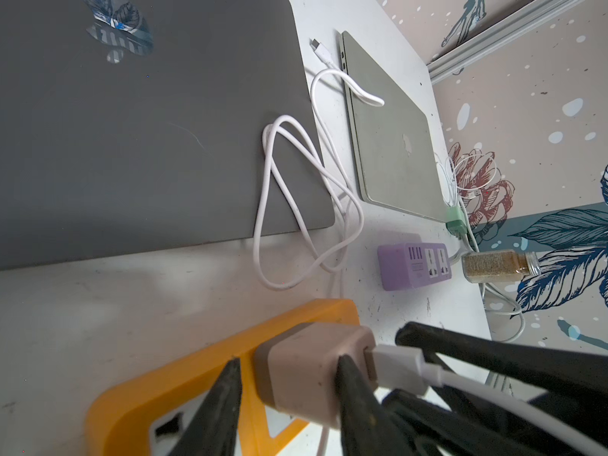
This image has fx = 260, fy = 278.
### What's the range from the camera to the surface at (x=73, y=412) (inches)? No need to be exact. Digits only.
4

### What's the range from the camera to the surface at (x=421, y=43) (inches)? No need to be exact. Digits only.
26

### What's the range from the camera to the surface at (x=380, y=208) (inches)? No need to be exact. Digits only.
13

